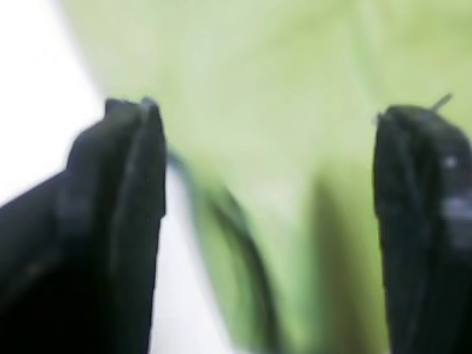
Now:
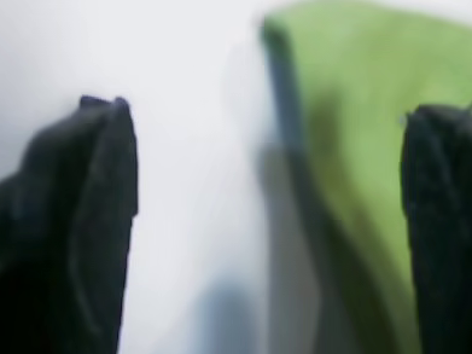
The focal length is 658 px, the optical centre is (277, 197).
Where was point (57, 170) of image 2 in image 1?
on the gripper
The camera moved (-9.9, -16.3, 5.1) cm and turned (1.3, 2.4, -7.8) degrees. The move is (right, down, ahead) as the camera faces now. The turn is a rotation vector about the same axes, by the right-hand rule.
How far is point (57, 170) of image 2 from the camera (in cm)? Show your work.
In image 1: it moves with the camera, so can't triangulate
Estimated depth ≈ 8.2 cm
